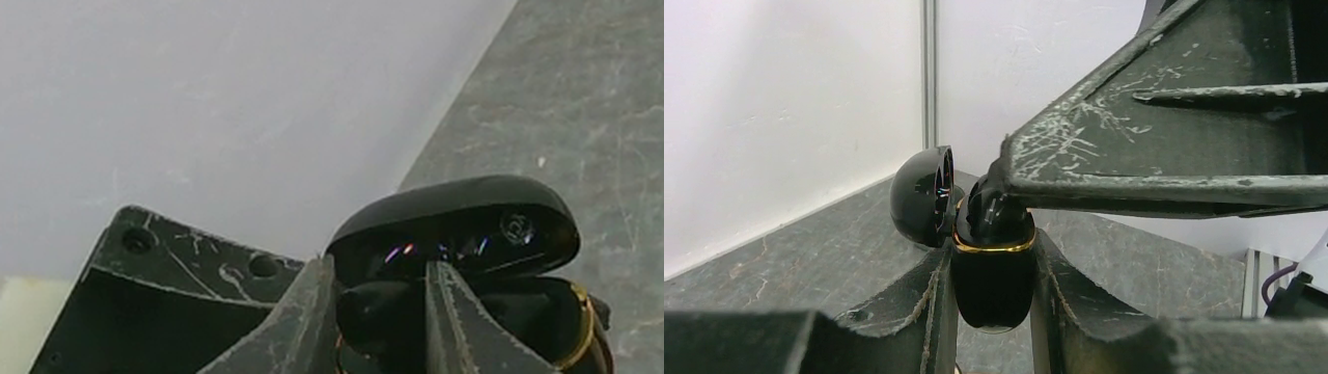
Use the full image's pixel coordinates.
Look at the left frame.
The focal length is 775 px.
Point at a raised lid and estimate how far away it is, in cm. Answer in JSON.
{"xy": [457, 223], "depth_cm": 15.2}
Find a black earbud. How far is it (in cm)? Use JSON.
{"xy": [382, 317], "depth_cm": 14.7}
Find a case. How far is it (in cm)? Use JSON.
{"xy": [556, 334], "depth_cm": 14.2}
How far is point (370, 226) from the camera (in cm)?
15.7
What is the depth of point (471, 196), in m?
0.151
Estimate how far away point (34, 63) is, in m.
0.615
